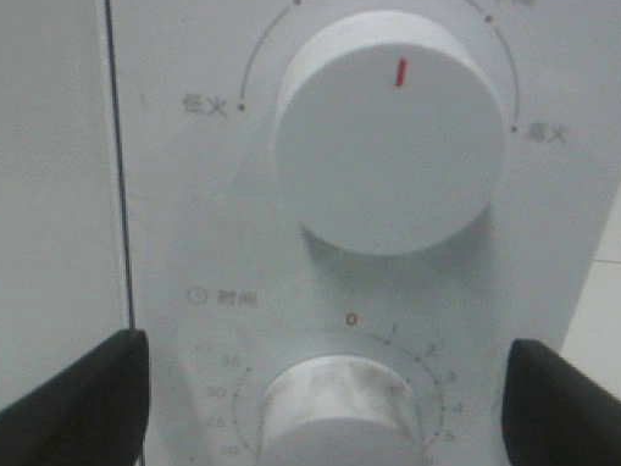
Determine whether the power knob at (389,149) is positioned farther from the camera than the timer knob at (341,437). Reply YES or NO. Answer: NO
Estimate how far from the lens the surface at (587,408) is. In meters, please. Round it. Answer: 0.10 meters
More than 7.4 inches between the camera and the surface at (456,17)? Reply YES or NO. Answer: NO
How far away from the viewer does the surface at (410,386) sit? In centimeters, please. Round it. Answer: 14 centimeters
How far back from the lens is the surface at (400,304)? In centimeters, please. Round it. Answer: 13 centimeters
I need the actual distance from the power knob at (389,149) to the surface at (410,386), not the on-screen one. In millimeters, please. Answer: 65 millimeters
